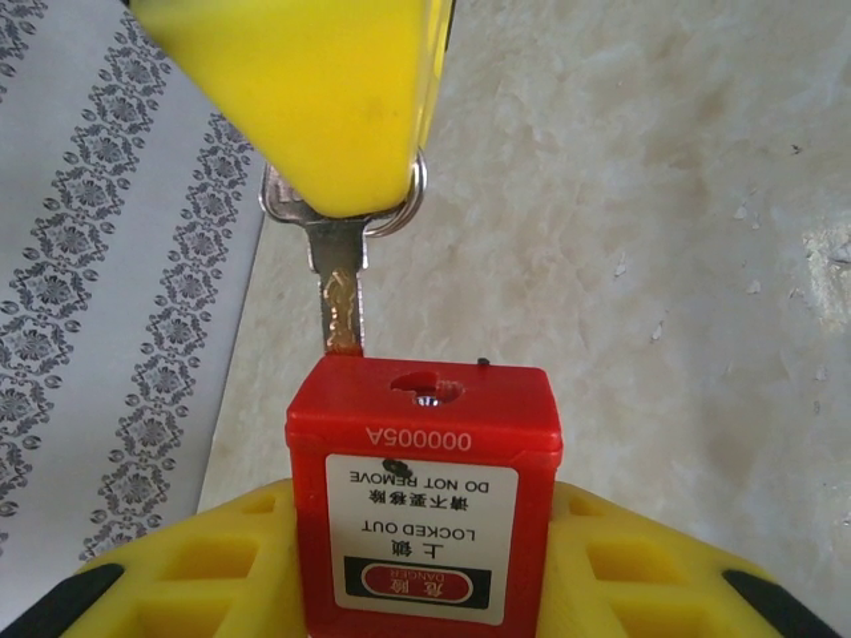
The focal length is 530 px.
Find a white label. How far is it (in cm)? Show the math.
Position in the image: (420, 528)
Edges: (330, 530), (509, 547)
Span in pixels = √((509 − 330)² + (547 − 530)²) = 180 px
Real span ≈ 2.6 cm
Distance from the camera = focal length × real span ÷ span in pixels = 530 × 2.6 ÷ 180 = 7.7 cm
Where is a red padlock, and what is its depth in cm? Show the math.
Position in the image: (427, 461)
Edges: (295, 497), (551, 497)
Span in pixels = 551 − 295 = 256 px
Real span ≈ 3.6 cm
Distance from the camera = focal length × real span ÷ span in pixels = 530 × 3.6 ÷ 256 = 7.5 cm
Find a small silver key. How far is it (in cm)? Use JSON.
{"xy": [338, 246], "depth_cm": 8.7}
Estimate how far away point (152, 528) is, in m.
0.556
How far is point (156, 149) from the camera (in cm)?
64.1
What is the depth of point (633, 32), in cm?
39.6
